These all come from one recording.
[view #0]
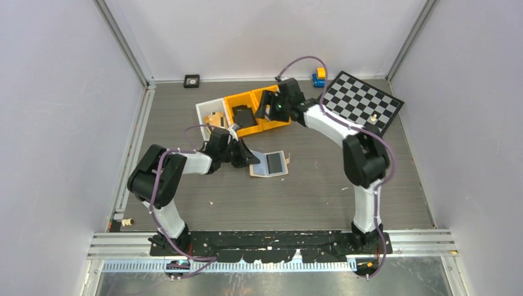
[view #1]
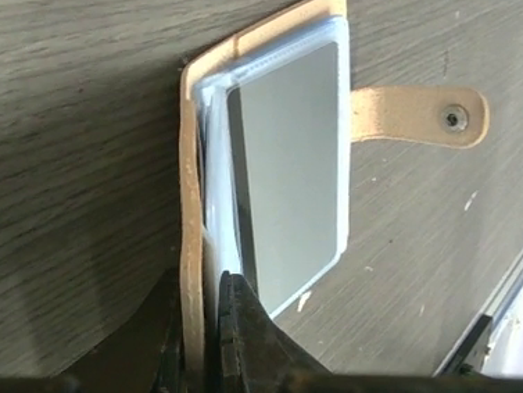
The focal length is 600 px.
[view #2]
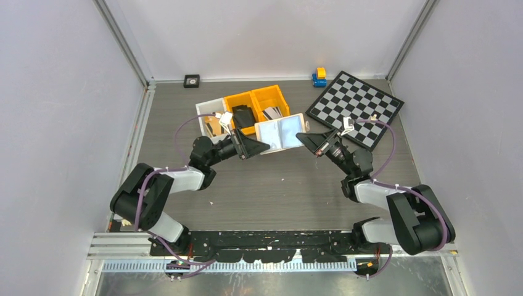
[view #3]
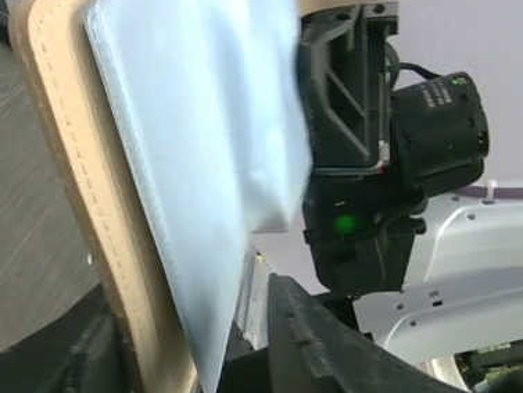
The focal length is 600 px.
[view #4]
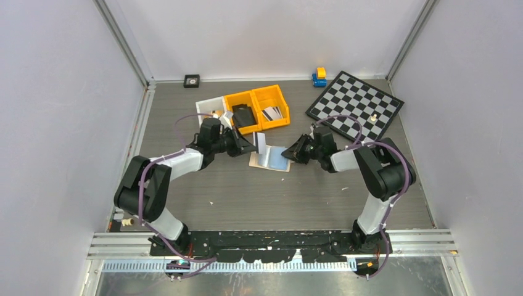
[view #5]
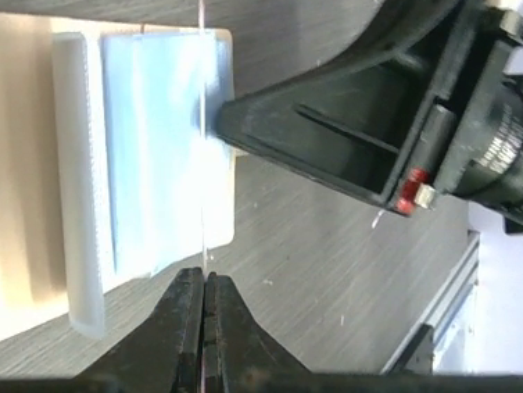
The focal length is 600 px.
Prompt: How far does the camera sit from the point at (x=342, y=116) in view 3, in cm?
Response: 27.6

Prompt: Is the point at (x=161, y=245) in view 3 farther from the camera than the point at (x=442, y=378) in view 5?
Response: yes

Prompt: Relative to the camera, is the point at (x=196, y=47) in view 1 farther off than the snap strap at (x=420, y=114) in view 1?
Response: no

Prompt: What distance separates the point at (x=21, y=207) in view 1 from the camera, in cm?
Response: 12.5

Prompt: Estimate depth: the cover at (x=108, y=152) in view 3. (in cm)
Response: 10.2

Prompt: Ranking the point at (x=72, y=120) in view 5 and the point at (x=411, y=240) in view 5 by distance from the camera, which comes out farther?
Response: point at (x=411, y=240) in view 5

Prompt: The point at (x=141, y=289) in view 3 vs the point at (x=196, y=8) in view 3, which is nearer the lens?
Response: point at (x=141, y=289) in view 3

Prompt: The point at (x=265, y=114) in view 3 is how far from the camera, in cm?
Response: 17.7

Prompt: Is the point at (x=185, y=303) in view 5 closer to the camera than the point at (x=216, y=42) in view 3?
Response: yes

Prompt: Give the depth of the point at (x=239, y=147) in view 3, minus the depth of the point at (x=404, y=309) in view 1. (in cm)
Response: -21.0

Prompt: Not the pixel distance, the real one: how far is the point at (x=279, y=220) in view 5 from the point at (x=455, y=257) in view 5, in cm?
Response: 42.5

